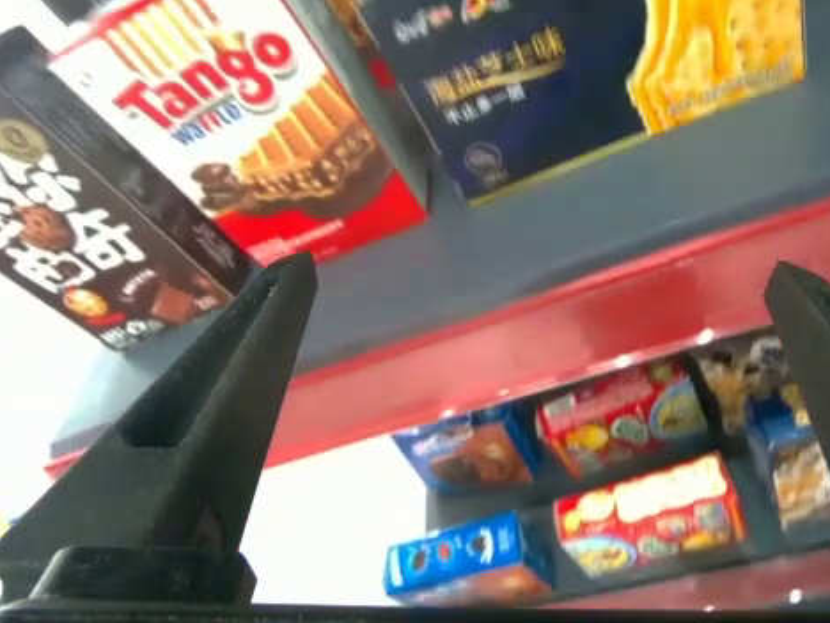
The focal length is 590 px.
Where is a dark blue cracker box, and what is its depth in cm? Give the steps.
Pixel: (477, 561)
Opposite edges: (385, 589), (542, 550)
Apparent size = √((542 - 385)² + (589 - 550)²) = 162 px
Actual size ≈ 14.6 cm
Depth = focal length × actual size / apparent size = 590 × 14.6 / 162 = 53.2 cm
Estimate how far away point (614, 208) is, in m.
0.24
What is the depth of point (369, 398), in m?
0.26
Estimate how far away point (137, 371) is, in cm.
32.1
